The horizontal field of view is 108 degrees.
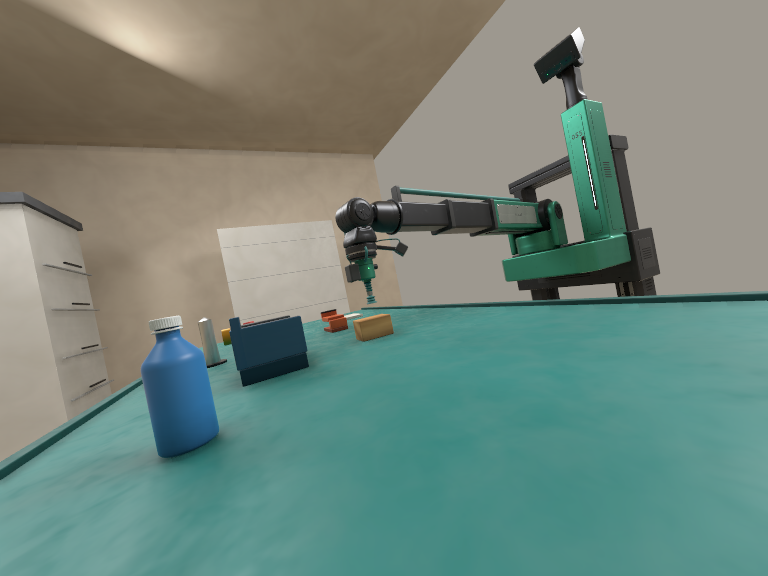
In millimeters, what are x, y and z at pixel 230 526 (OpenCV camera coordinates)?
(-89, 138, 163)

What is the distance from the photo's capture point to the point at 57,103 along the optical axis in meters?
2.390

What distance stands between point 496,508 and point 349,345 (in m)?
0.520

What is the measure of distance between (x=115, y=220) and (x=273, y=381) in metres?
3.819

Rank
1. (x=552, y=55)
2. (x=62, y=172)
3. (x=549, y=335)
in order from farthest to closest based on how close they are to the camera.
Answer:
1. (x=62, y=172)
2. (x=552, y=55)
3. (x=549, y=335)

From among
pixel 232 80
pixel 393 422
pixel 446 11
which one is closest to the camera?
pixel 393 422

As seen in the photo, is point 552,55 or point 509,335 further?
point 552,55

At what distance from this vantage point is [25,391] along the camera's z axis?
186.5 centimetres

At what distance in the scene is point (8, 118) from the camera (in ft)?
8.009

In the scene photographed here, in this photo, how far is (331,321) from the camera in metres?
0.910

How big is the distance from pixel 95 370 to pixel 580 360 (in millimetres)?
3433

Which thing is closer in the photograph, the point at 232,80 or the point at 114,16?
the point at 114,16

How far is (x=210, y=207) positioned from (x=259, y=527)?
157.41 inches

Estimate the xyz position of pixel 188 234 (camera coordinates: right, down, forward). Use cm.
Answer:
(-228.5, -62.5, 329.9)

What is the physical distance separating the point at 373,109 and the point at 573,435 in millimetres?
3840

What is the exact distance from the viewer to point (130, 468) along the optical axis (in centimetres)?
25.9

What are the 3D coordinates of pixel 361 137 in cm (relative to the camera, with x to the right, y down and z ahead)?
(-30.9, -207.0, 388.1)

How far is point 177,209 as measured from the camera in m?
3.272

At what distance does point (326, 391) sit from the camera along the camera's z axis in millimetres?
362

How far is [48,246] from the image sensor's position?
6.932 ft

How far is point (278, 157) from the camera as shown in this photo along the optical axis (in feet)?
12.506

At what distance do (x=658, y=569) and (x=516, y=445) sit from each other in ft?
0.274

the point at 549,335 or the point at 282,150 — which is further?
the point at 282,150
